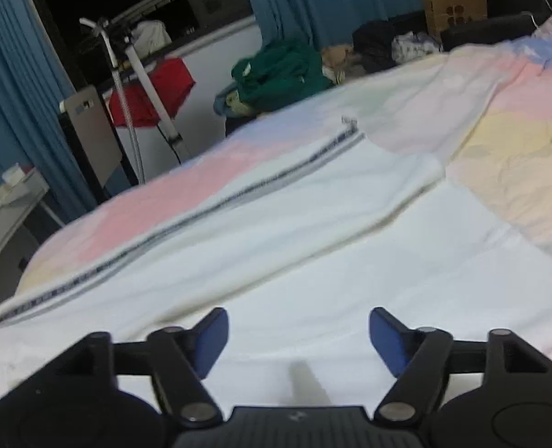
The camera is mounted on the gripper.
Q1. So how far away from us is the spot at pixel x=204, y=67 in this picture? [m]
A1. 1.71m

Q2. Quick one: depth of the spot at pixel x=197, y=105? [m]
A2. 1.81m

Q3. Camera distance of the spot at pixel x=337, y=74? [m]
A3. 1.38m

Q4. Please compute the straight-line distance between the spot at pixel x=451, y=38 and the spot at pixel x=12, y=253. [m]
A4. 2.66m

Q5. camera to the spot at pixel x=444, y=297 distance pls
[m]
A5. 0.26m

